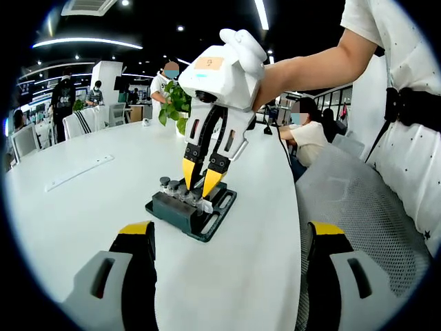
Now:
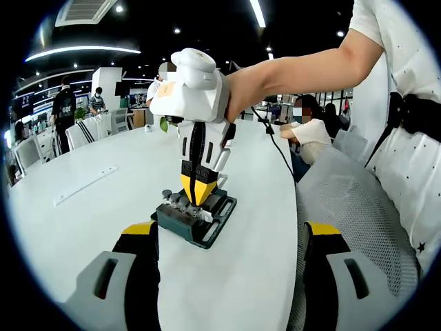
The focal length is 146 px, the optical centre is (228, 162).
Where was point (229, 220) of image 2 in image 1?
[229, 213]
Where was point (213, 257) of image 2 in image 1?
[212, 251]
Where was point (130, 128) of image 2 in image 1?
[127, 122]
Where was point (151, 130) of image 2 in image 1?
[149, 124]
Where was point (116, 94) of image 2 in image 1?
[115, 88]
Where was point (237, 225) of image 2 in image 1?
[237, 218]
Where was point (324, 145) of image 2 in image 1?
[321, 148]
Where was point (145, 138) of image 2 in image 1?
[142, 131]
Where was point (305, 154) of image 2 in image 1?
[302, 156]
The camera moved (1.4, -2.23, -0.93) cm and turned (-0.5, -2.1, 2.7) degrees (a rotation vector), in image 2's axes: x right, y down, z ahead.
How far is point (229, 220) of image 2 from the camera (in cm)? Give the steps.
In image 1: (229, 213)
Lens distortion: small
Without the rotation = (229, 213) rotated by (0.5, 2.1, -2.7) degrees = (237, 211)
Disparity in y = 211 - 220 = -9 px, too small to triangulate
Depth ~ 28.1 cm
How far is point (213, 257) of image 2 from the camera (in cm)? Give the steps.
In image 1: (212, 251)
Lens distortion: too large to triangulate
Depth ~ 19.7 cm
